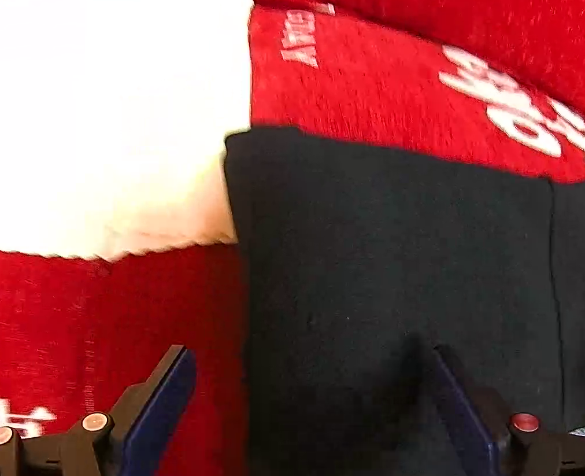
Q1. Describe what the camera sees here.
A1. A piece of dark fabric lies over red fabric that has some pale lettering on it. A bright, pale area fills the upper left, and more red fabric is below it. The dark tips of a gripper show at the bottom edge.

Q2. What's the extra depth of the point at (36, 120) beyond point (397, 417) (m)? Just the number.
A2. 0.092

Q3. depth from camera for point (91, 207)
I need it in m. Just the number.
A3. 0.193

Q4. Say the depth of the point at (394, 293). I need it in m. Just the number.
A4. 0.130

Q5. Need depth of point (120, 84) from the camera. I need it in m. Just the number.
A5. 0.239

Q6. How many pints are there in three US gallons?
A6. 24 pints

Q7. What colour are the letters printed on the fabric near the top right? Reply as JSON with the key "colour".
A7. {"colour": "white"}

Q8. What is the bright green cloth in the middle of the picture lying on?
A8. The cloth in the middle is black rather than bright green, and it lies over red fabric with pale lettering.

